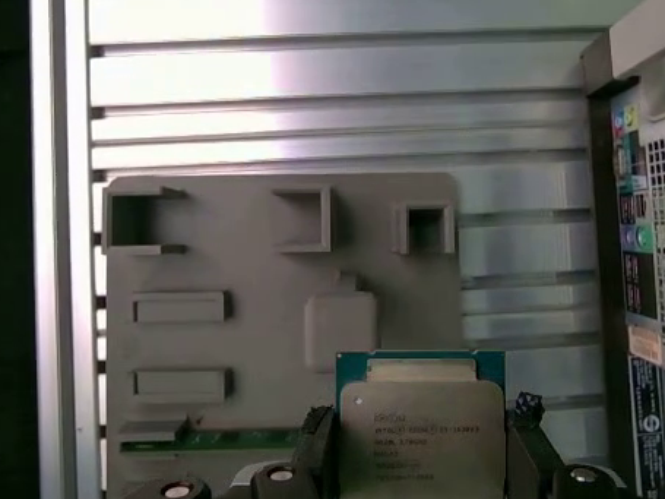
[request] Is the cpu farther from or closer to the camera than the tray seen at (255, 269)? State which.
[reply] closer
[request] Moving the cpu toward the tray seen at (255, 269): is that a move to the left or to the right in this view?
[reply] left
[request] For moving the tray seen at (255, 269) to the cpu, state the direction in the image: up or down.
[reply] down
[request] Is the tray seen at (255, 269) too wide to be grasped by fingers that can open only to 20 inches?
[reply] no
